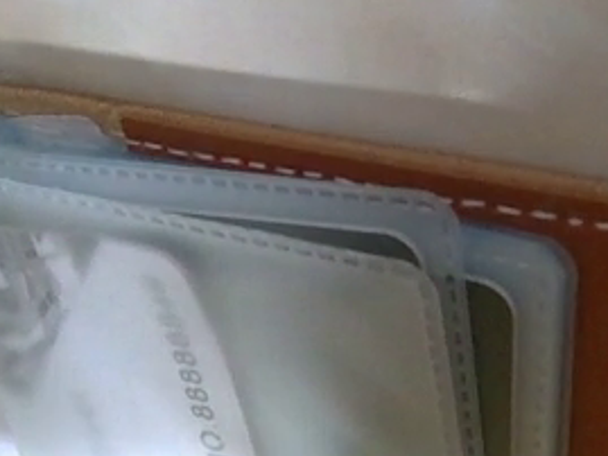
Operator: Which one's further back, the point at x=550, y=258 or the point at x=71, y=360? Answer in JSON.
Robot: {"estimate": "point at x=71, y=360"}
Operator: Camera-to-point at x=132, y=197 range in cm? Answer in JSON.
Robot: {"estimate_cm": 8.2}
Operator: ok so the point at x=41, y=351 and the point at x=559, y=195, which one is further away from the camera in this shot
Answer in JSON.
Robot: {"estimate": "point at x=41, y=351"}
Operator: Find the real distance, not the image one, between the point at x=41, y=351 and the point at x=71, y=360. (in cm) Answer in JSON.
Robot: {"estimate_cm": 0.4}
